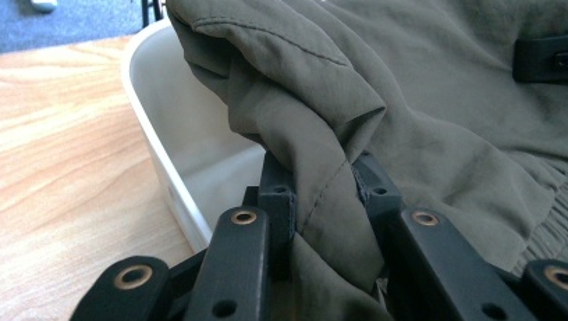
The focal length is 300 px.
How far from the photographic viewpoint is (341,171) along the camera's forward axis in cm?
8.3

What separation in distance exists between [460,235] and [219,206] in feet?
0.493

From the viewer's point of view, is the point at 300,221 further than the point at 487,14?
No

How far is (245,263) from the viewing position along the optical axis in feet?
0.190

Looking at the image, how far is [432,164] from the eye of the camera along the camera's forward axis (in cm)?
12.7

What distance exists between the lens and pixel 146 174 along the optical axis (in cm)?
19.4

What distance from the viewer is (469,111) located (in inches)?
6.67

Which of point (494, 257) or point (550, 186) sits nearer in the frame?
point (494, 257)

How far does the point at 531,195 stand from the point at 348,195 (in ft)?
0.395

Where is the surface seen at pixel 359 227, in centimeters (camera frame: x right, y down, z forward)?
(1.9, 1.7, 7.5)

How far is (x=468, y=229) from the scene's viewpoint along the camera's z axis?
0.115 metres

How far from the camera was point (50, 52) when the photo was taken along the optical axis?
0.230 meters

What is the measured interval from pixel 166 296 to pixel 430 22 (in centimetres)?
18.8

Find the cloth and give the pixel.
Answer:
(439, 113)

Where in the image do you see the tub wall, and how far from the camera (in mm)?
[181,134], 187 mm

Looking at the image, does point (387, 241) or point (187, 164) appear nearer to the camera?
point (387, 241)

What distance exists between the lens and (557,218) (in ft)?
0.469

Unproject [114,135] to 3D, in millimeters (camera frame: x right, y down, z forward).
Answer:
(-114, -17, 204)

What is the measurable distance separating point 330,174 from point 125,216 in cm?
14.4
